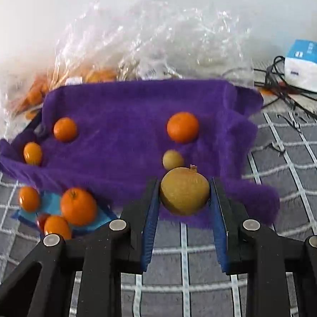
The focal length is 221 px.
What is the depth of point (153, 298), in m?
0.148
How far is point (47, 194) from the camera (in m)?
0.241
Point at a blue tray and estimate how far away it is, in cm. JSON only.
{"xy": [53, 206], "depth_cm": 22.8}
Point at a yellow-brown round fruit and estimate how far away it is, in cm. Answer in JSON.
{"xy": [184, 194], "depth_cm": 10.3}
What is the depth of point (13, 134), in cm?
34.3
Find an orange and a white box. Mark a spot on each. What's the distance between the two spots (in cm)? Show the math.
Orange: at (183, 128), depth ≈ 27.4 cm
White box: at (306, 67), depth ≈ 33.9 cm
Difference across the image ≈ 24.6 cm
Depth difference = 33.9 − 27.4 = 6.5 cm
Total distance = √(difference across the image² + depth difference²) = √(24.6² + 6.5²) = 25.4 cm
